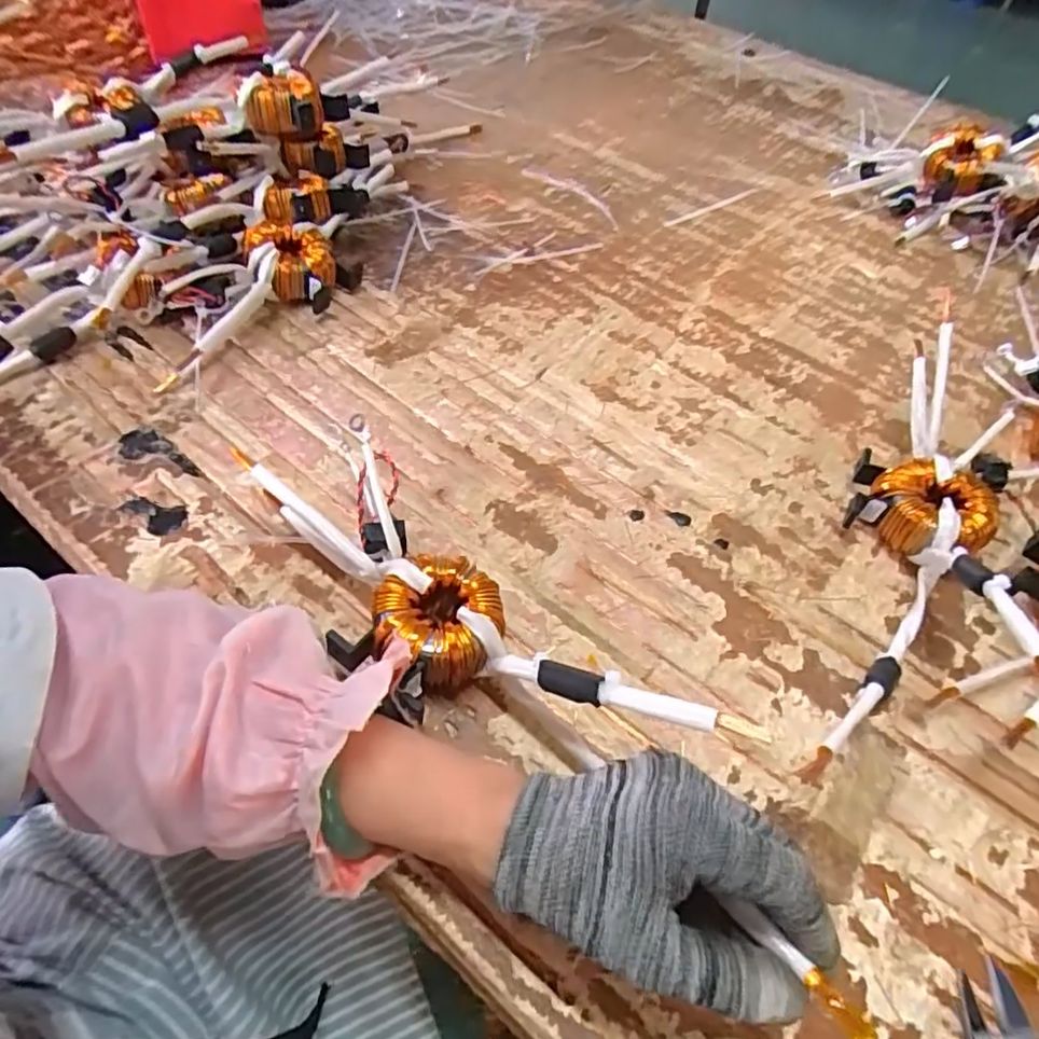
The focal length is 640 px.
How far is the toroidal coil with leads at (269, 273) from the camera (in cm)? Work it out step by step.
Endpoints: (154, 392), (345, 218)
Real size ≈ 20.1 cm
Size in the image = √((345 − 154)² + (392 − 218)²) = 258 px
Depth = focal length × real size / size in the image = 640 × 20.1 / 258 = 49.9 cm
